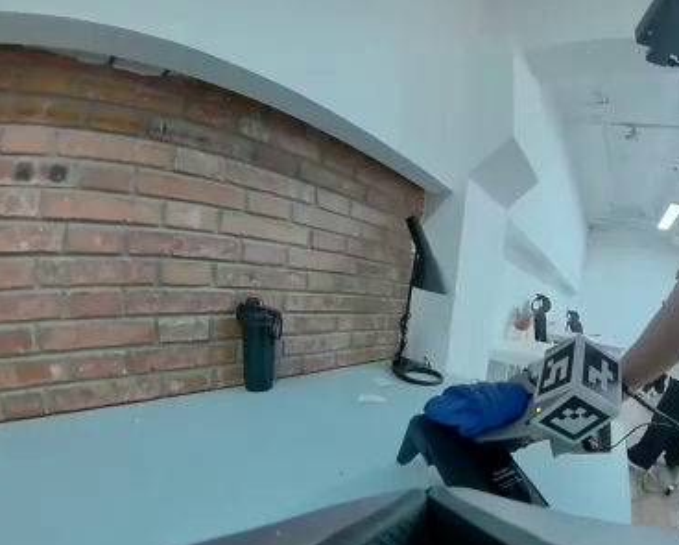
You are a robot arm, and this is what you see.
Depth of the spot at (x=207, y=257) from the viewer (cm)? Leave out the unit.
64.1
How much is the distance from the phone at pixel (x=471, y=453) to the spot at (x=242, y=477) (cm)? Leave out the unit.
31.3
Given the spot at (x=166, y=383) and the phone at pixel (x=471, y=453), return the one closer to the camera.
phone at pixel (x=471, y=453)
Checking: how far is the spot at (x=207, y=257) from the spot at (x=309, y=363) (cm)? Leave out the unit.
38.9
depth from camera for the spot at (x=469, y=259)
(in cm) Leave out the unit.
99.0
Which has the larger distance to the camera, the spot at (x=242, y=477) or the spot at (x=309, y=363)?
spot at (x=309, y=363)
